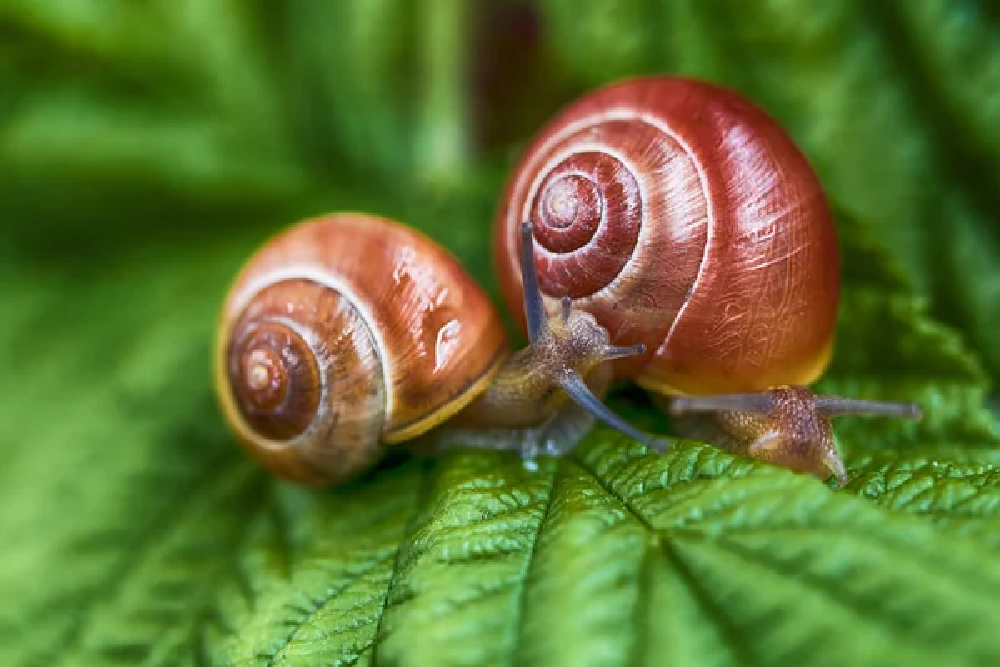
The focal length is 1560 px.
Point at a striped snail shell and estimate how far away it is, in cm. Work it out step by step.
Location: (682, 234)
Edges: (542, 130), (829, 351)
Size in pixels = √((829 - 542)² + (351 - 130)²) = 362 px
Real size ≈ 2.1 cm
Depth = focal length · real size / size in pixels = 1560 · 2.1 / 362 = 9.0 cm
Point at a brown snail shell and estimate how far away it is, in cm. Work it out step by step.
Location: (349, 344)
Edges: (222, 407), (472, 284)
Size in pixels = √((472 - 222)² + (407 - 284)²) = 279 px
Real size ≈ 1.7 cm
Depth = focal length · real size / size in pixels = 1560 · 1.7 / 279 = 9.5 cm
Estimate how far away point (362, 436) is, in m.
0.094
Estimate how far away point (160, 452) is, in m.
0.106
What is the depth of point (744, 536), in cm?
7.7
